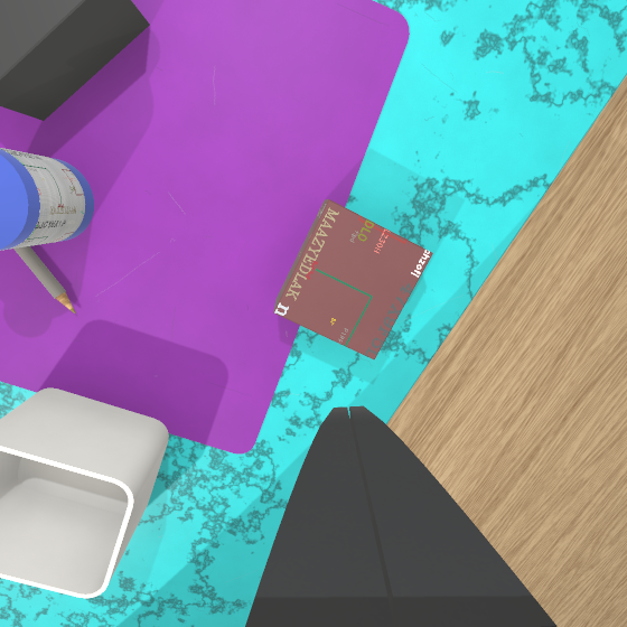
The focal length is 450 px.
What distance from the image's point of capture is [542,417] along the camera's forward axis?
4.243 ft

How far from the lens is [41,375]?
36.5 cm

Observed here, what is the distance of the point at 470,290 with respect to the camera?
364 millimetres

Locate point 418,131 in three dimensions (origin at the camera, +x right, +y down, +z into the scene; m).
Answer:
(0.078, -0.136, 0.334)

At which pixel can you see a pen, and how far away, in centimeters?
(44, 275), 33.7 centimeters

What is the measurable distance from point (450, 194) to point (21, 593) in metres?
0.52

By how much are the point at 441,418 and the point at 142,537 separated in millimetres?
1023

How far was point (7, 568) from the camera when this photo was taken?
31.2cm

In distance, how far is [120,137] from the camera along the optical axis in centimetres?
32.5

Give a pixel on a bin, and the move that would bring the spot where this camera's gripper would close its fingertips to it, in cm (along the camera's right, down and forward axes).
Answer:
(67, 506), offset (-21.9, 13.5, 25.1)

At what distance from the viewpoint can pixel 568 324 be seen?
1.23 m

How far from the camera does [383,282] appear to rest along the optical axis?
31.0 centimetres

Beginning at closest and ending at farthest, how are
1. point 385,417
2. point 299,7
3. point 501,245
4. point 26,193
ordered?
point 26,193 → point 299,7 → point 501,245 → point 385,417

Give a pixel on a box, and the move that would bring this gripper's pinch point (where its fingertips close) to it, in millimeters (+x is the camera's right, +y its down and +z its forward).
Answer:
(351, 279), offset (16, -53, 178)

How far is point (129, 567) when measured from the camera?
0.41 m

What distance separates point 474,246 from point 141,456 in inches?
11.81

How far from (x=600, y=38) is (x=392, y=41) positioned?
152mm

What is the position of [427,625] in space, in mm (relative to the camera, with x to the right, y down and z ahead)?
(16, 43, 61)

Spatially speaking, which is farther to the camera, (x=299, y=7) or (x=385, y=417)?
(x=385, y=417)

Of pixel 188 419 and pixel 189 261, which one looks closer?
pixel 189 261
